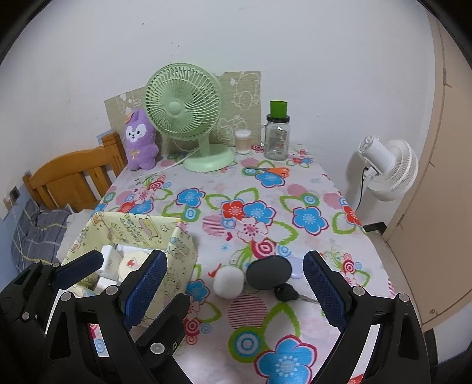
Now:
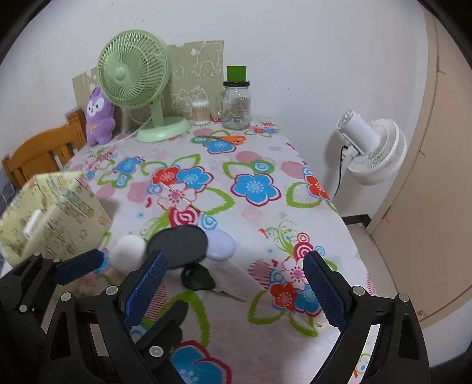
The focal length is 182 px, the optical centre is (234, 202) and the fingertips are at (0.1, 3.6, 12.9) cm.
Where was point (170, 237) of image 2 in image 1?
[263, 266]
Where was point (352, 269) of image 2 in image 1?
[379, 277]
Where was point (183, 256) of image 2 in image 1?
[277, 279]
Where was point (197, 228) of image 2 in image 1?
[281, 257]
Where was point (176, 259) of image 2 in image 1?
[271, 282]
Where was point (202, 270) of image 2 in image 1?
[288, 286]
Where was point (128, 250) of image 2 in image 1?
[233, 280]
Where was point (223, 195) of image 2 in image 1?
[288, 228]
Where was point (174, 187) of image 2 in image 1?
[246, 221]
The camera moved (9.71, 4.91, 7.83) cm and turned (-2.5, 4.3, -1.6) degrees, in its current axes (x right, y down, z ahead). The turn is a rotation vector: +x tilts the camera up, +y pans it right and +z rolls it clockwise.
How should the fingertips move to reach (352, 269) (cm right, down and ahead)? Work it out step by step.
In image 1: (379, 277)
Lens distortion: too large to triangulate
Depth by eye: about 18.3 cm
Right of the camera: about 14.9 cm
Down from the camera: about 8.4 cm
From the fingertips = (right, down, depth) - fingertips = (14.9, 8.4, 18.3) - (0.1, 3.6, 12.9) = (14.8, 4.8, 5.4) cm
Is that point where the fingertips would close? no
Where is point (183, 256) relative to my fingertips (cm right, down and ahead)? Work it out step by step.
In image 1: (277, 279)
Lens distortion: too large to triangulate
Depth by eye: about 18.4 cm
Right of the camera: about -5.5 cm
Down from the camera: about 5.8 cm
From the fingertips = (right, down, depth) - fingertips = (-5.5, 5.8, 18.4) - (0.1, 3.6, 12.9) = (-5.6, 2.2, 5.5) cm
Is that point where the fingertips would close? no
